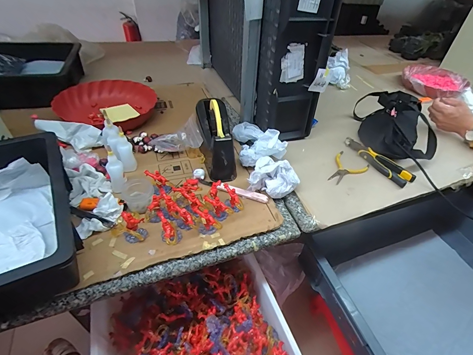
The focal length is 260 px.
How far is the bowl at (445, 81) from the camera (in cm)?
108.1
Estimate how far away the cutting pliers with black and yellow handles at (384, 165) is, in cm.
67.1
